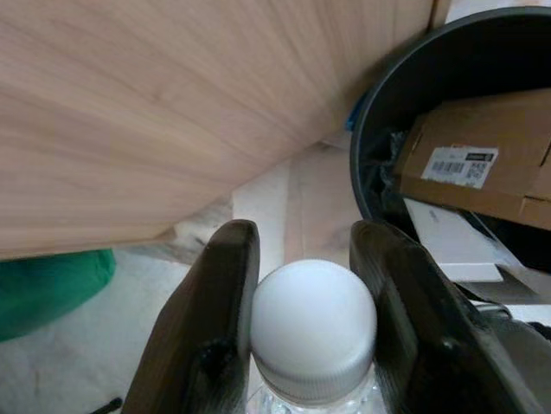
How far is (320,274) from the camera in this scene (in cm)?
7.8

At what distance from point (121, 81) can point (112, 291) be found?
2.316 ft

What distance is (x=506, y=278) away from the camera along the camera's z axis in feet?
0.98

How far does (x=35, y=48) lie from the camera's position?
0.671ft

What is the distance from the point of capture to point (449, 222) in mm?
405

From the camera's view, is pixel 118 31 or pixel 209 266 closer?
pixel 209 266

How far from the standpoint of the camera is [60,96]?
24.8 cm

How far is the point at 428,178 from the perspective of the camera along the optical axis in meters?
0.46

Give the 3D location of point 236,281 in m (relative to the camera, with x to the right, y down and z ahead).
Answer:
(-0.007, 0.014, 0.067)

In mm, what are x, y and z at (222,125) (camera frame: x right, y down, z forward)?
(-59, -92, 390)

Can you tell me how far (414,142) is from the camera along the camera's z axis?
50.1 cm

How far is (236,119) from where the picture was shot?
39.3 cm

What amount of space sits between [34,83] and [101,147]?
110 millimetres

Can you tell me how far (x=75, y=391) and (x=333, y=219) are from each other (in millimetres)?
758

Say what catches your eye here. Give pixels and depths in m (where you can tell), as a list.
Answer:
- cardboard box [483, 159]: 0.384 m
- clear plastic bottle [312, 323]

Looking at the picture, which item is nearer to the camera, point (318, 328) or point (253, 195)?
point (318, 328)

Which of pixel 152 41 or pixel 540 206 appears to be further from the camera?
pixel 540 206
